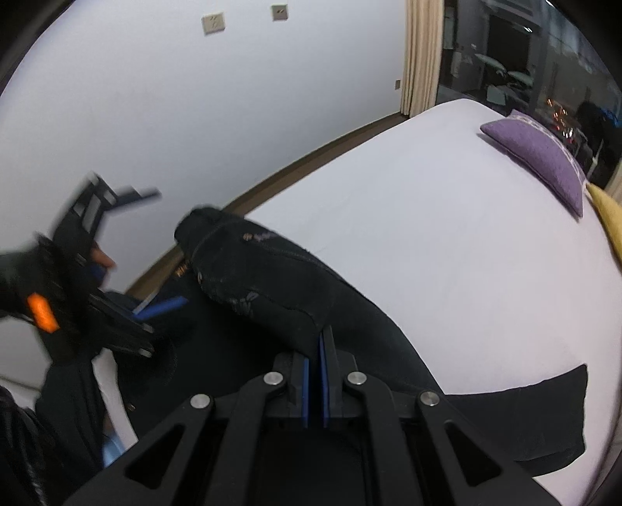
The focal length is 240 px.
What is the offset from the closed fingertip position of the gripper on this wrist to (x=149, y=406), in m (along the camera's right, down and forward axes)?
(-0.162, 0.101, 0.039)

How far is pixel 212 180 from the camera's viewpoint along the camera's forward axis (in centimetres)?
118.4

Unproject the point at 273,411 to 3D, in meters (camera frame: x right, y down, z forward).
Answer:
(-0.012, 0.047, 0.068)

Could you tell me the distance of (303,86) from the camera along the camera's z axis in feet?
3.823

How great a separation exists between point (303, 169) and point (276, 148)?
26.0 cm

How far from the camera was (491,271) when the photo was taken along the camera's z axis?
0.892ft

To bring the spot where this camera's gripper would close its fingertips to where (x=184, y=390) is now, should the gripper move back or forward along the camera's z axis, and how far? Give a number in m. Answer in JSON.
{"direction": "forward", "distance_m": 0.048}

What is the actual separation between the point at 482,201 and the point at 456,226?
0.380ft

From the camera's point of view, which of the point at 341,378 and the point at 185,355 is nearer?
the point at 341,378

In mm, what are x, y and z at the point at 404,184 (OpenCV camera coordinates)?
(162, -145, 375)

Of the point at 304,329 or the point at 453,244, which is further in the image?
the point at 453,244

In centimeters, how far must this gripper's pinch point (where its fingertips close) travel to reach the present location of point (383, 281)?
17.7

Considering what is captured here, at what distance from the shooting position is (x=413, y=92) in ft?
5.606

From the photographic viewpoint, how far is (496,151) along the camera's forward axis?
46.3 centimetres

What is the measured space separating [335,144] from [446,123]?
52.63 inches

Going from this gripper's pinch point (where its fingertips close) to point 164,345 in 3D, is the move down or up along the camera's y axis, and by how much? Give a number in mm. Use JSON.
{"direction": "down", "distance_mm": 39}

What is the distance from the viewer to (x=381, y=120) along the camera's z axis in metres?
1.940

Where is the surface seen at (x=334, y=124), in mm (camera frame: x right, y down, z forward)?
(181, -1099, 1584)

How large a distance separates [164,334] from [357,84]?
1992 millimetres

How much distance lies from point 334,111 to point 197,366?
1.822 m

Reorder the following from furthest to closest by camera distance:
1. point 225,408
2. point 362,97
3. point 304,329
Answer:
point 362,97
point 304,329
point 225,408

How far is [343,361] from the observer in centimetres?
9.5

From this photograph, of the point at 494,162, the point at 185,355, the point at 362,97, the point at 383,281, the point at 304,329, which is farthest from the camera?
the point at 362,97

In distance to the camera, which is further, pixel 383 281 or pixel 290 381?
pixel 383 281

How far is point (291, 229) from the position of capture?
1.096ft

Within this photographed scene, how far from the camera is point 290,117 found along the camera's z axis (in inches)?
50.56

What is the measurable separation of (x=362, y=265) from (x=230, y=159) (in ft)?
3.906
